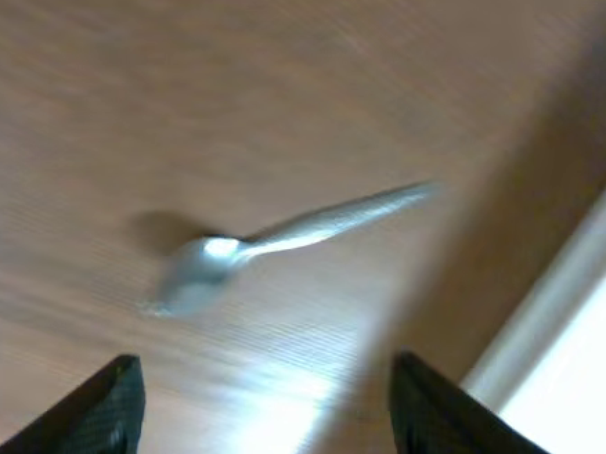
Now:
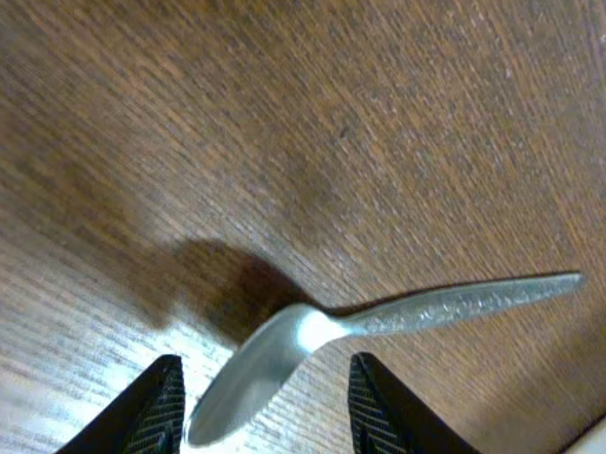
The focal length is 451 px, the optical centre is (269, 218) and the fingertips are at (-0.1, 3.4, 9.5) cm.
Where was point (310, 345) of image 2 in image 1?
[232, 262]
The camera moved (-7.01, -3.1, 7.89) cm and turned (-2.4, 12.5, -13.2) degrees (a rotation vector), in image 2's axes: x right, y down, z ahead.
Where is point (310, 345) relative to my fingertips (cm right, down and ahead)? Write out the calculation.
Match in image 1: (232, 262)
Lens distortion: small
Corrected for the turn = (232, 262) rotated by (2.4, -12.5, 13.2) degrees = (123, 223)
Parallax in x = 123 - 310 = -187 px
Pixels from centre = 123 - 269 = -146 px
Depth = (focal length × move right - pixels from centre × move ahead) / parallax = (451 × (-7.01) - (-146) × 7.89) / (-187) = (-3161.51 - (-1151.94)) / (-187) = -2009.57 / (-187) = 10.7 cm
Right of the camera = (x - centre x) × depth / focal length = (310 - 269) × 10.7 / 451 = 1.0 cm
Down from the camera = (y - centre y) × depth / focal length = (345 - 218) × 10.7 / 451 = 3.0 cm
From the fingertips = (right, down, depth) - fingertips = (1.0, 3.0, 10.7) - (-0.1, 3.4, 9.5) = (1.1, -0.4, 1.2) cm
Between the fingers? maybe
